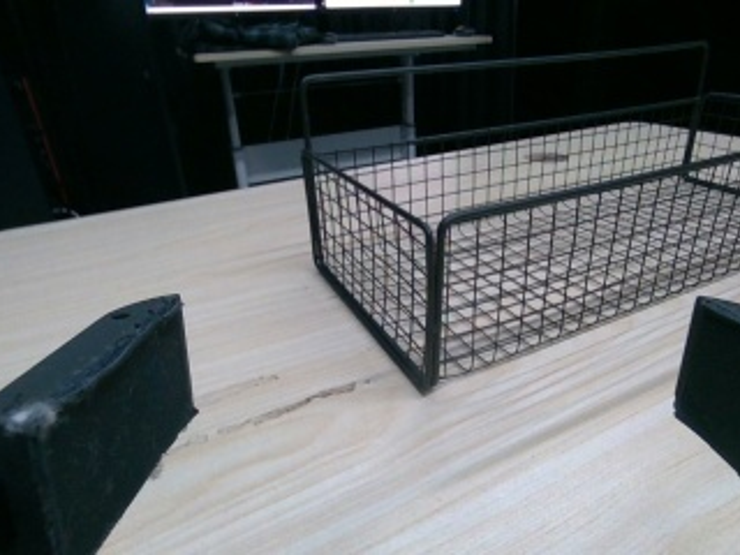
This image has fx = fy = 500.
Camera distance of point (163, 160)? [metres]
1.808 metres

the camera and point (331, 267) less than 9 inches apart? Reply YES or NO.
NO

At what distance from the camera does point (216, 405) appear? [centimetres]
22.1 centimetres

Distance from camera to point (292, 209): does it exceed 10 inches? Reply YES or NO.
YES

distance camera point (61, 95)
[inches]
64.0 inches

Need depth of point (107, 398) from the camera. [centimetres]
6.3 centimetres

